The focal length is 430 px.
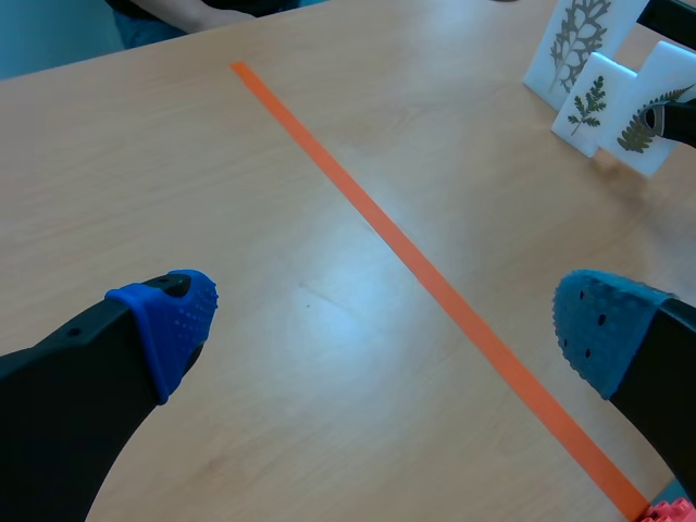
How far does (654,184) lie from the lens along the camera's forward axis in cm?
44.4

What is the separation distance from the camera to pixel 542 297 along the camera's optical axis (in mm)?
356

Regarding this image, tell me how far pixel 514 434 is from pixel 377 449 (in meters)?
0.095

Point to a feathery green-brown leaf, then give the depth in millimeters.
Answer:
[637, 125], 403 millimeters

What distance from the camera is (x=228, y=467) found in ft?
0.890

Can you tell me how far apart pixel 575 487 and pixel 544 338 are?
0.347 feet

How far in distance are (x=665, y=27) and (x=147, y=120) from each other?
83.8 centimetres

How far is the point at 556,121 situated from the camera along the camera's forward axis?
0.479m

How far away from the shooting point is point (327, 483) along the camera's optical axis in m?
0.268

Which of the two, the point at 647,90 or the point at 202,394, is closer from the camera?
the point at 202,394

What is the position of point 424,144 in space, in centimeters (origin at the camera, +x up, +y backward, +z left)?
(13.6, -46.1, -7.8)

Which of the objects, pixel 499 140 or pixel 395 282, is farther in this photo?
pixel 499 140

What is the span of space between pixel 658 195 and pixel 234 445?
463mm

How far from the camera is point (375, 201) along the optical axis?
0.408 metres

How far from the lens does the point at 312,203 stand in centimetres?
40.3

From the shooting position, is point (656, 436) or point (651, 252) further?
point (651, 252)

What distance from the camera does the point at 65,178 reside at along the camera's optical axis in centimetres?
40.7

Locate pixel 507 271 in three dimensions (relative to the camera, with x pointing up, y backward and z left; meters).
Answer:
(-0.001, -0.369, -0.134)
